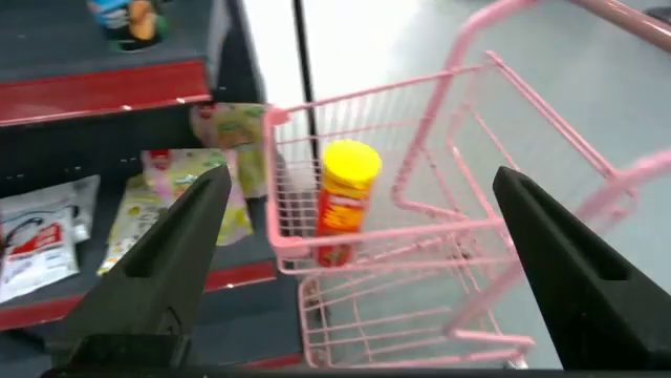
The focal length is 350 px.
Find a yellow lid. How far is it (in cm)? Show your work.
Pixel: (352, 162)
Endpoints: (325, 150), (378, 172)
Size in pixels = √((378 − 325)² + (172 − 150)²) = 57 px
Actual size ≈ 7.1 cm
Distance = focal length × actual size ÷ size in pixels = 350 × 7.1 ÷ 57 = 43.6 cm
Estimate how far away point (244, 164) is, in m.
0.736
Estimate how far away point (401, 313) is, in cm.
112.2
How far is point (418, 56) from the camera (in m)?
2.183
